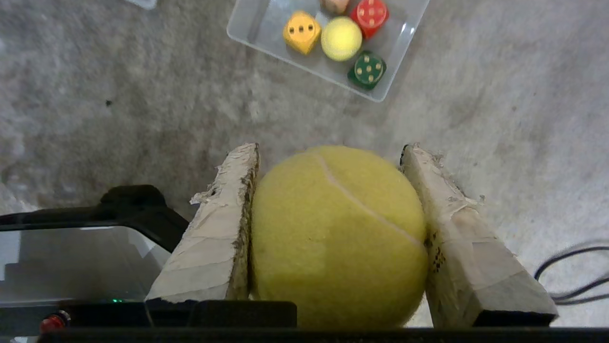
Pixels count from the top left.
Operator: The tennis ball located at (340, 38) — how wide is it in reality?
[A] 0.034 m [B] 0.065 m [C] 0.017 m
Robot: B
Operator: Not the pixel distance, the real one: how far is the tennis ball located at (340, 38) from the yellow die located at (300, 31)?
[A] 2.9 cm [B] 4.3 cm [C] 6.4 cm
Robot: C
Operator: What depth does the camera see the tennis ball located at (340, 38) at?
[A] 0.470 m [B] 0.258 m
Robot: A
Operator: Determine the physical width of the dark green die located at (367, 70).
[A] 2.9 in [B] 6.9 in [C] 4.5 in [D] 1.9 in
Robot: D
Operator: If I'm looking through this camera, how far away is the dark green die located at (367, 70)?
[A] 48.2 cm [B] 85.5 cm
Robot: A
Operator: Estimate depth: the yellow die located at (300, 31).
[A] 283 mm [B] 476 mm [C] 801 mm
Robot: B
